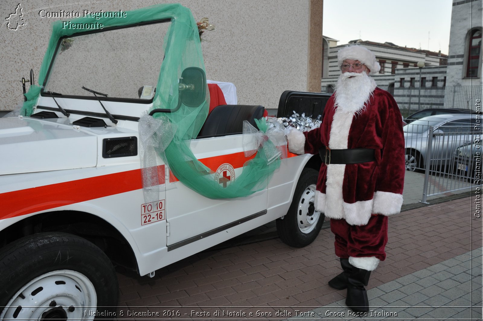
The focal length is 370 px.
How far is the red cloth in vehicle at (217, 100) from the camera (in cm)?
434.4
